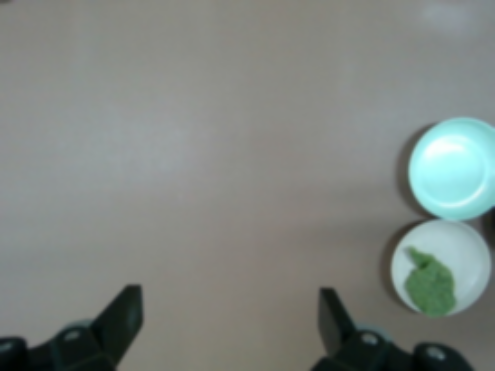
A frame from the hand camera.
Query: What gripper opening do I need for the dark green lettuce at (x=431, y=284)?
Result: around 9.9 centimeters
